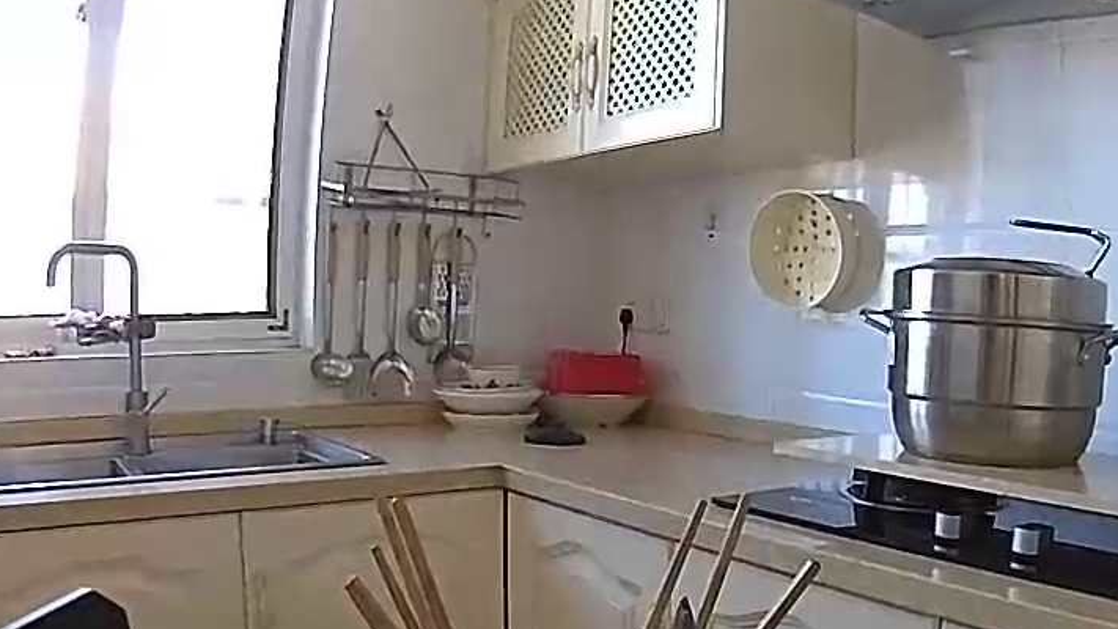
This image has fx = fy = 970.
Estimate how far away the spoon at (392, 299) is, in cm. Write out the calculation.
Real span: about 36.5 cm
Edge pixels: (392, 220), (392, 397)
Span in the image = 397 - 220 = 177 px
Distance from the camera = focal length * real span / span in the image = 970 * 36.5 / 177 = 200.0 cm
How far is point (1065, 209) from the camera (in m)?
1.366
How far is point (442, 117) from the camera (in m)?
1.926
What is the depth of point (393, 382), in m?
1.903
